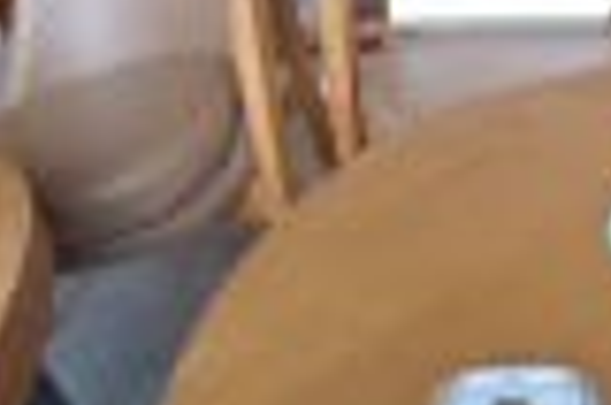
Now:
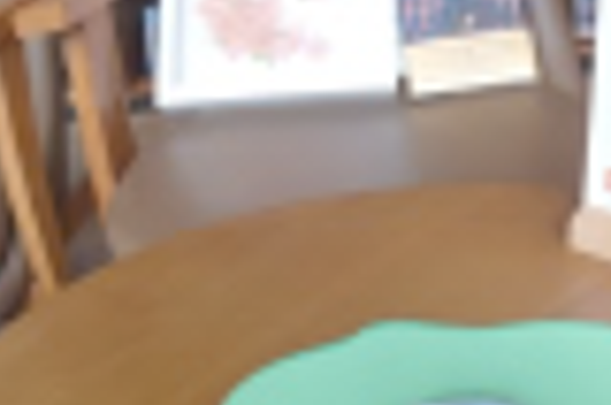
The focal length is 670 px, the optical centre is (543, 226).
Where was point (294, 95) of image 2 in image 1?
[517, 18]
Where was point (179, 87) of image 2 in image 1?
[408, 6]
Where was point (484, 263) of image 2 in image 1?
out of view
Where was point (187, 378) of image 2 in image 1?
[595, 161]
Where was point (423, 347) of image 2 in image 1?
out of view
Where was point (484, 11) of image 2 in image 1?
out of view
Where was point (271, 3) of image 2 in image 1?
out of view
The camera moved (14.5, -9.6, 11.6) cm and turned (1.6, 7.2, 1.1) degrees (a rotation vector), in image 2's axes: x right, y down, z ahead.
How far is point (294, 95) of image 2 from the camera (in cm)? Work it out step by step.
Match in image 1: (517, 18)
Lens distortion: too large to triangulate
Estimated depth ≈ 73.5 cm
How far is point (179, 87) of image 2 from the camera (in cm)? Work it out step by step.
Match in image 1: (408, 6)
Lens distortion: too large to triangulate
Estimated depth ≈ 69.7 cm
